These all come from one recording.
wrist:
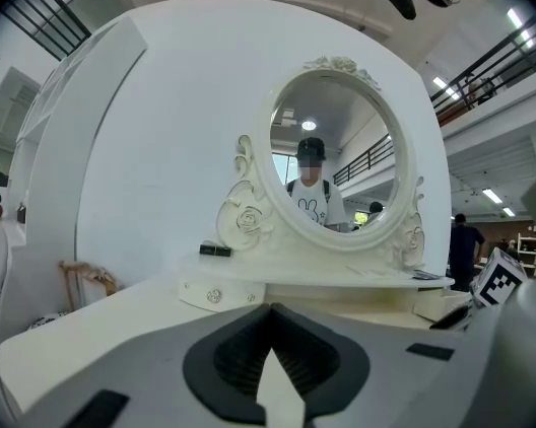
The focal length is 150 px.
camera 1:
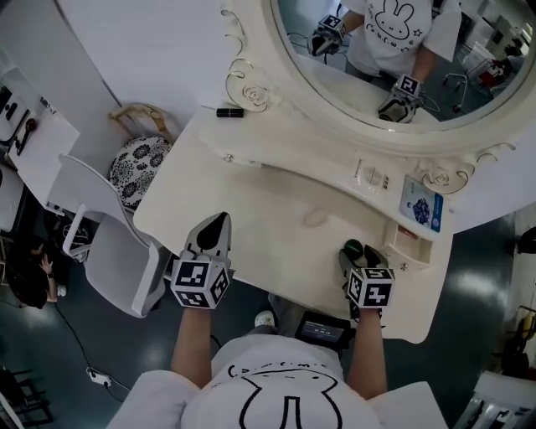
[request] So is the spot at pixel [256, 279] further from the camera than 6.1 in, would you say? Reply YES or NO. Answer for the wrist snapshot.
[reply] YES
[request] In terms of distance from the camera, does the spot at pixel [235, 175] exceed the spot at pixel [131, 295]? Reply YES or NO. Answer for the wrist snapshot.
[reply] YES
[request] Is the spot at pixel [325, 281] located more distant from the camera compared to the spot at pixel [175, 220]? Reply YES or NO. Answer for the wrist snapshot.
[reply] NO
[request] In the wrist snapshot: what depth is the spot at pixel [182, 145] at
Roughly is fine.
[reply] 16 in
